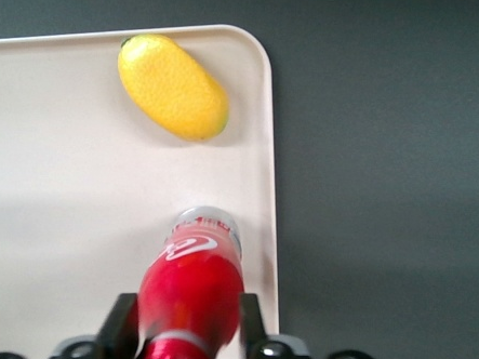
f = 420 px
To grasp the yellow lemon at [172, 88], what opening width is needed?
approx. 45 millimetres

